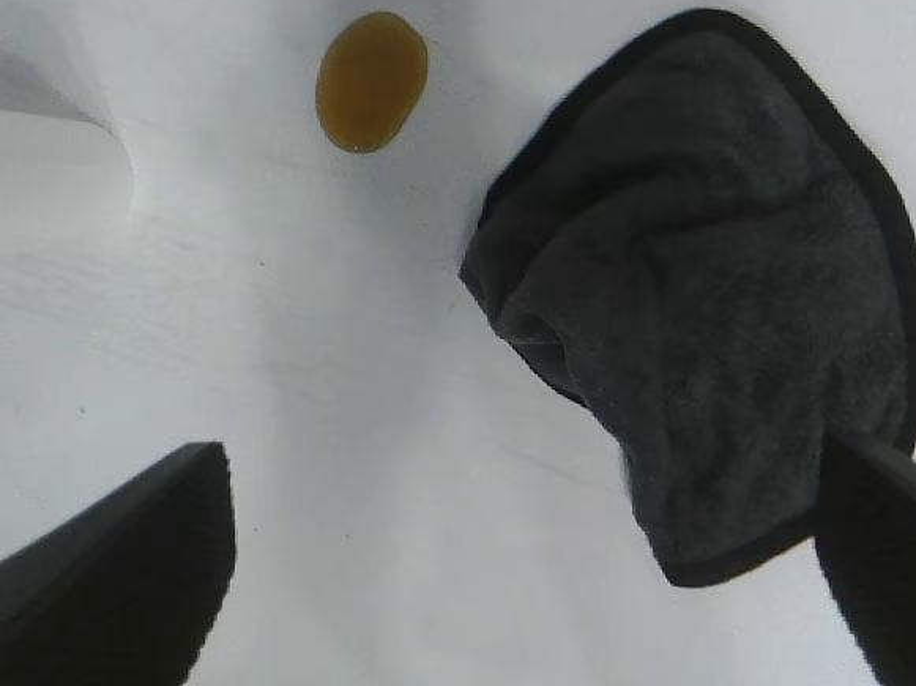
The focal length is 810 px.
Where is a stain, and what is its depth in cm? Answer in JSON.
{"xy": [372, 74], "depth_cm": 30.8}
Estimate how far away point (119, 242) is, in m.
0.35
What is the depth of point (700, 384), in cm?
26.7
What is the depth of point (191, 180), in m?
0.34
